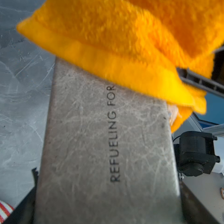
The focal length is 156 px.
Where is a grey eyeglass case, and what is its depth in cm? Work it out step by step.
Pixel: (105, 147)
Endpoints: (43, 145), (172, 145)
Span in the image = 172 - 43 = 129 px
Real span ~ 6.2 cm
Distance from the camera = focal length * real span / span in the image = 156 * 6.2 / 129 = 7.5 cm
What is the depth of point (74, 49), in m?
0.095
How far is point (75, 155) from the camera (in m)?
0.072
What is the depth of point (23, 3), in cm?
33.8
